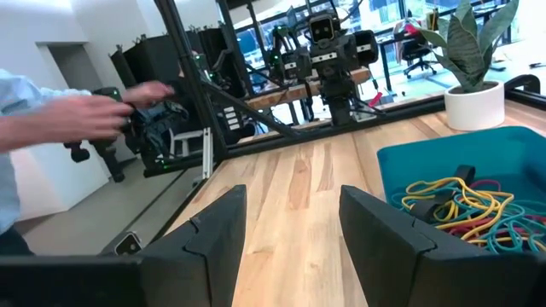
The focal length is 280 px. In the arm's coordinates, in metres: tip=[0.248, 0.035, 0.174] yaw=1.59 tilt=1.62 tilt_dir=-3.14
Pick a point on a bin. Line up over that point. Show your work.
Bin: at (512, 146)
Where the gripper would land: below the picture
Offset right in the picture ≈ 0.281 m
Offset up in the picture ≈ 0.258 m
Picture right, in the arm's axes = (cos(yaw), sin(yaw)) = (cos(1.59), sin(1.59)) = (-0.019, 1.000)
Picture up, in the arm's axes = (-sin(yaw), cos(yaw)) = (-1.000, -0.019)
Move = offset right · picture right + offset up · picture up = 0.281 · (-0.019, 1.000) + 0.258 · (-1.000, -0.019) = (-0.263, 0.276) m
New position = tip + move = (0.248, 0.035) + (-0.263, 0.276) = (-0.015, 0.311) m
Distance to move = √((-0.263)² + 0.276²) = 0.381 m
Lined up before moving (within 0.02 m)? 0.381 ≥ 0.02, so no
